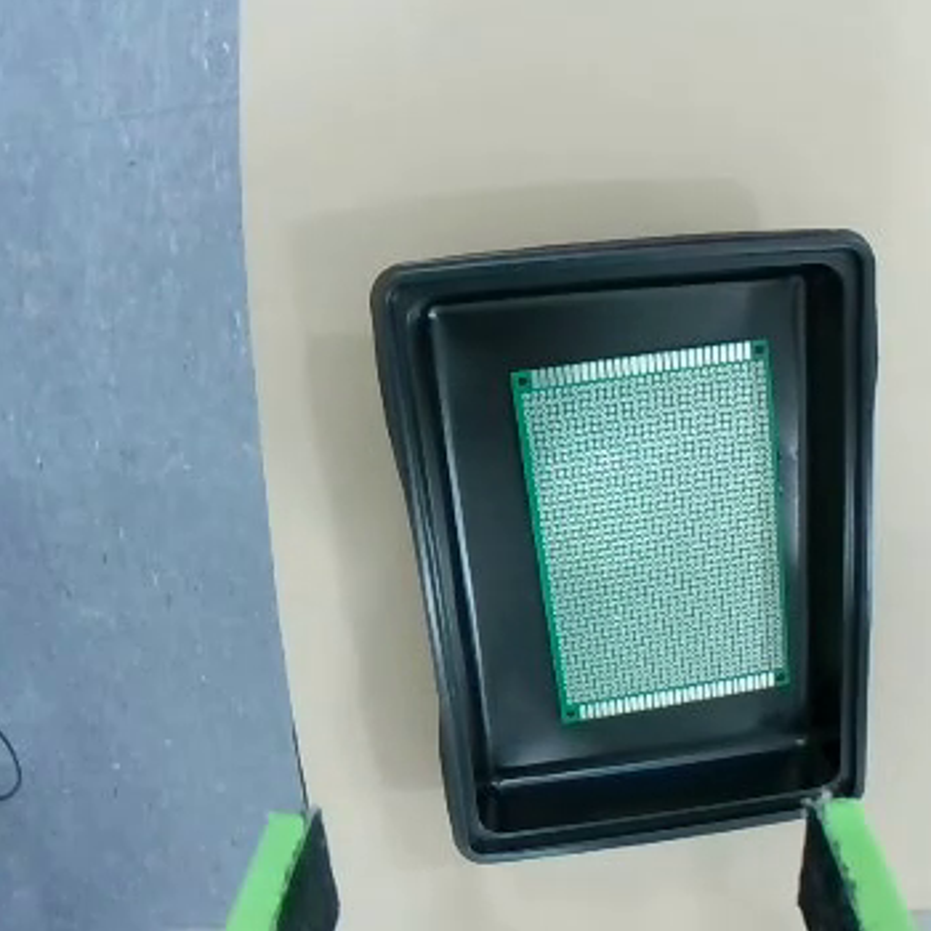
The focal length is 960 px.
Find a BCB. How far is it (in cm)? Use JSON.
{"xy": [653, 535], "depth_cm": 30.1}
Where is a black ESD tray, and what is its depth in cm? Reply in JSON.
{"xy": [429, 581], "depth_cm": 26.5}
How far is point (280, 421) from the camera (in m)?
0.281
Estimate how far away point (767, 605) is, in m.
0.312
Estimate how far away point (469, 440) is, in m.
0.285
